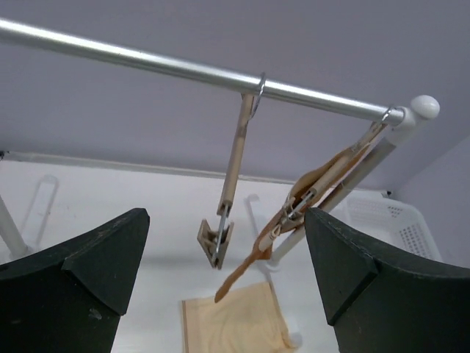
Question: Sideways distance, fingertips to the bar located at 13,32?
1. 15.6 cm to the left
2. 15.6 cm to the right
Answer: 1.

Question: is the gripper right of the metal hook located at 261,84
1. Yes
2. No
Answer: 2.

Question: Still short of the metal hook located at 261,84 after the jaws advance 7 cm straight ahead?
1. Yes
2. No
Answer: 1.

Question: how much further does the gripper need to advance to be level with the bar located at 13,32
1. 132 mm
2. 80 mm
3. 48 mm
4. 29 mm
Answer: 1.

